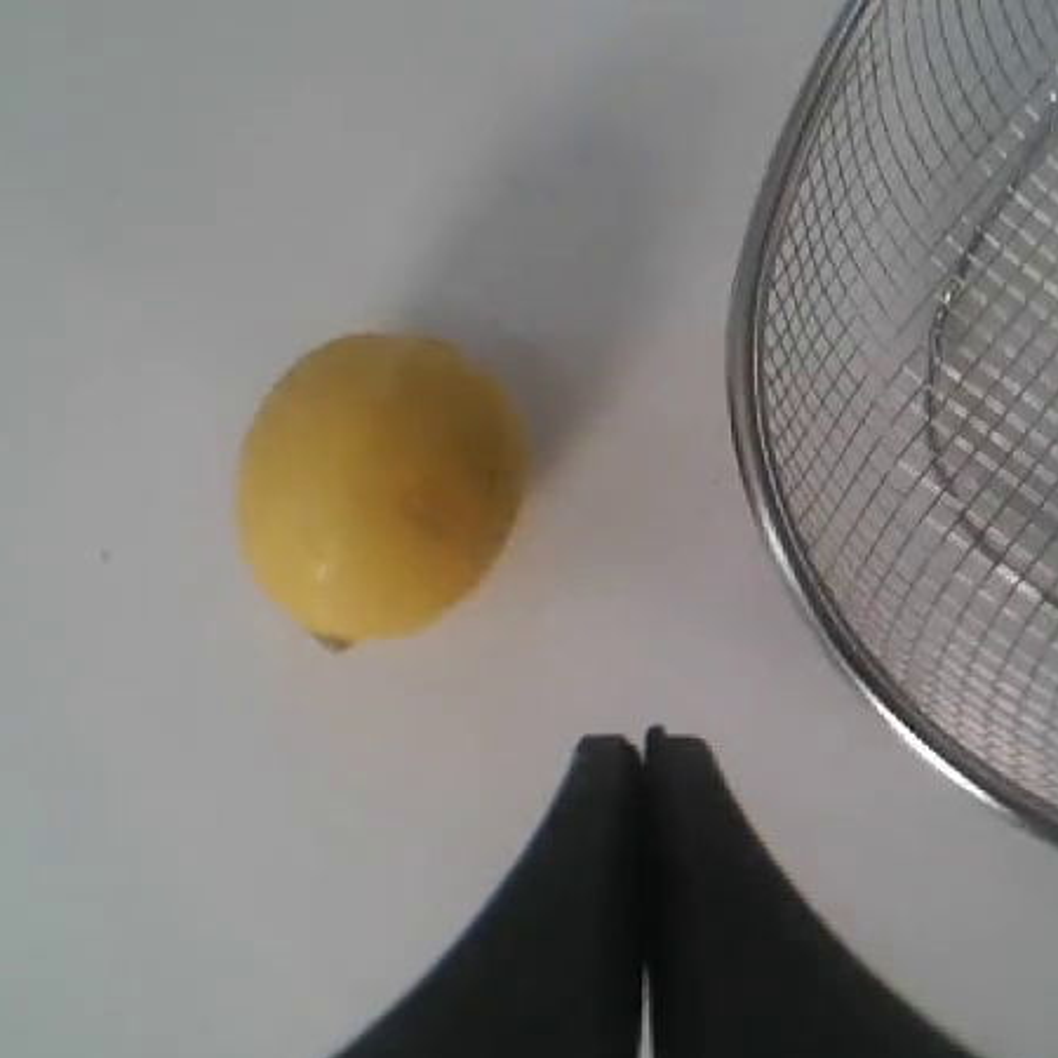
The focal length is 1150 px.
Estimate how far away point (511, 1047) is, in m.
0.066
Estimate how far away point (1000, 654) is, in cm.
26.1
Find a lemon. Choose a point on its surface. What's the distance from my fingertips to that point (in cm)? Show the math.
Where the fingertips would meet: pixel (644, 820), depth ~ 12.0 cm
Lemon: pixel (386, 459), depth ~ 22.7 cm
Forward = object depth - fingertip depth = 22.7 - 12.0 = 10.7 cm
Right of the fingertips ~ -4.9 cm
Down from the fingertips ~ -4.2 cm
Straight-line distance = sqrt(forward**2 + right**2 + down**2) = sqrt(10.7**2 + (-4.9)**2 + (-4.2)**2) = 12.5 cm
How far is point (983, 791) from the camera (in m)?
0.195
